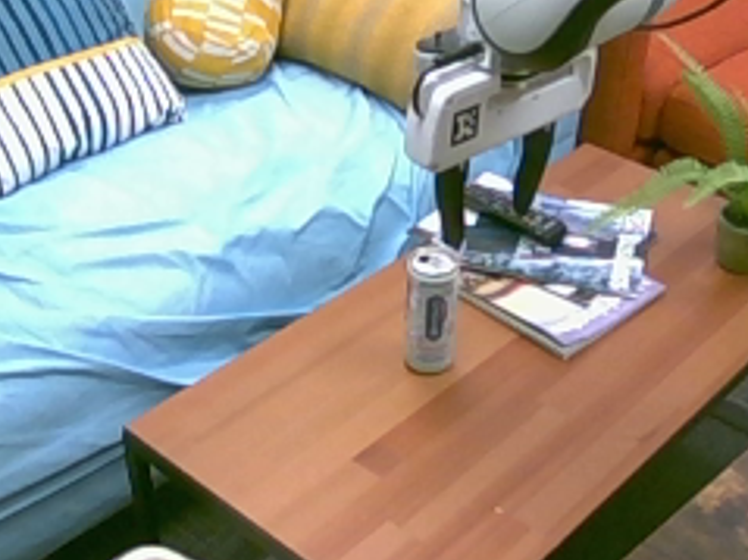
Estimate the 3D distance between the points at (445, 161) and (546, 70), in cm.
16.8
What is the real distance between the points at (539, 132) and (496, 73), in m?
0.109
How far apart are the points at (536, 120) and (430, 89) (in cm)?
13.2
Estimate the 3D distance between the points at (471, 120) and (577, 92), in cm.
13.3
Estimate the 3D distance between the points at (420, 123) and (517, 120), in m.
0.104
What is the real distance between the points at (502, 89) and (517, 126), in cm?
4.6
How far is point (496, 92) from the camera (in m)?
1.014
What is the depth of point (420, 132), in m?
0.991
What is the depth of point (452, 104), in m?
0.980
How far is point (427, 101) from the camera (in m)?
0.978
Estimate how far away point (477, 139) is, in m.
1.022
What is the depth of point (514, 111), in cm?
103.9
